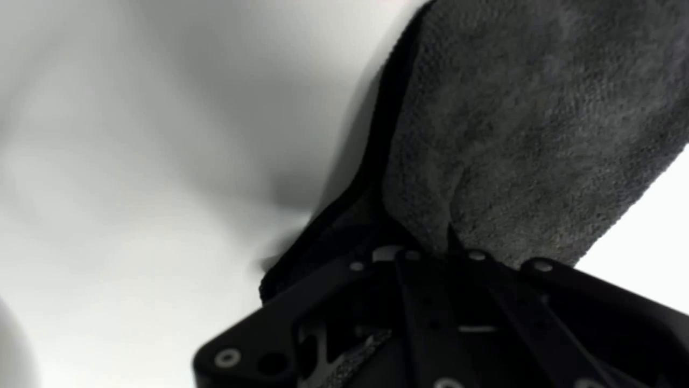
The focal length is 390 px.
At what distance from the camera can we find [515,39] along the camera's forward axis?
14.8 cm

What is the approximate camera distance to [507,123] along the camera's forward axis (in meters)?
0.15

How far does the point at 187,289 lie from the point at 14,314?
7.2 centimetres

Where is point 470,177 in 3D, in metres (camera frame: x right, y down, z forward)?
(0.049, -0.007, 0.156)

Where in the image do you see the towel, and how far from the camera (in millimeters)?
[527, 118], 154 millimeters

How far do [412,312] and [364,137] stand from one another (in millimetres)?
89

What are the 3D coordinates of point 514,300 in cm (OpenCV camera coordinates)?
(4.1, 2.6, 9.7)

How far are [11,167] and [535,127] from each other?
0.20m

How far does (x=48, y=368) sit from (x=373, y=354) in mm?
170

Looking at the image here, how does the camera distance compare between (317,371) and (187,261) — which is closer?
(317,371)

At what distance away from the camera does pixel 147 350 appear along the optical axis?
0.592ft

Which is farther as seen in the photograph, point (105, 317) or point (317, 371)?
point (105, 317)

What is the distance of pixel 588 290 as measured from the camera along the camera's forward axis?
0.11 m

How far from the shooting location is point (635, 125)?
160 mm

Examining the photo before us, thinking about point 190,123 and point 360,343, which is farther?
point 190,123

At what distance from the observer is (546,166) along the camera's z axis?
0.16 meters

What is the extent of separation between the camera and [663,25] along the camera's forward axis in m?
0.16

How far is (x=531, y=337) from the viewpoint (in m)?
0.08
